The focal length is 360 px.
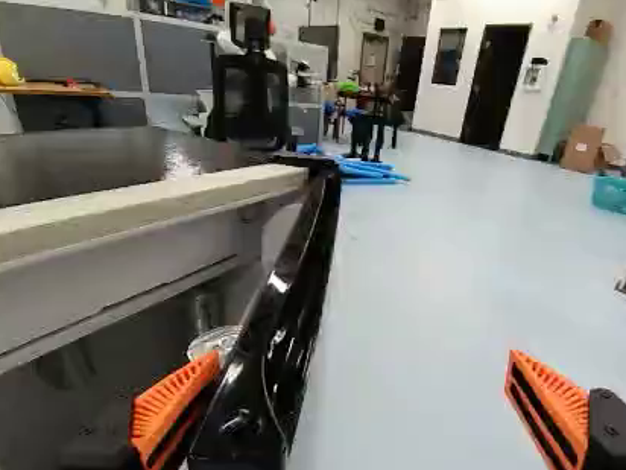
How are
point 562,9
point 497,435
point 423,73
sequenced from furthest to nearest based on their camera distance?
point 423,73 > point 562,9 > point 497,435

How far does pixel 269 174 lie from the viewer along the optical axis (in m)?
0.462

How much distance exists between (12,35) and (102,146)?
2845 millimetres

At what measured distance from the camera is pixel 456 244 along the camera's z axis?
96.13 inches

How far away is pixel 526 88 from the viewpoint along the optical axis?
6.337m

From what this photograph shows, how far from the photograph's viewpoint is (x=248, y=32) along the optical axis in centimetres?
178.5

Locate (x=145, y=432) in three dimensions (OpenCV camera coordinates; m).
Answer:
(-0.057, 0.068, 0.125)

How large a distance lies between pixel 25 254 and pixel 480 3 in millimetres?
8600

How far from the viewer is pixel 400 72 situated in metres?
8.843

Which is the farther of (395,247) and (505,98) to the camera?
(505,98)

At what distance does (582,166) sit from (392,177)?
12.923 ft

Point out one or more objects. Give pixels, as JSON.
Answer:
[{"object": "door", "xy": [297, 301]}]

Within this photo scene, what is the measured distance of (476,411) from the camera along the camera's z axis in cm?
107.4

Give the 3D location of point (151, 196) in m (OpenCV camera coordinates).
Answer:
(-0.142, -0.032, 0.351)

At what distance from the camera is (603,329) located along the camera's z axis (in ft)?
5.130

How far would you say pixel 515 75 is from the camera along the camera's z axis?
21.428 ft

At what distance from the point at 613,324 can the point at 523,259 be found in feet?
2.405

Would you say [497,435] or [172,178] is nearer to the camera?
[172,178]
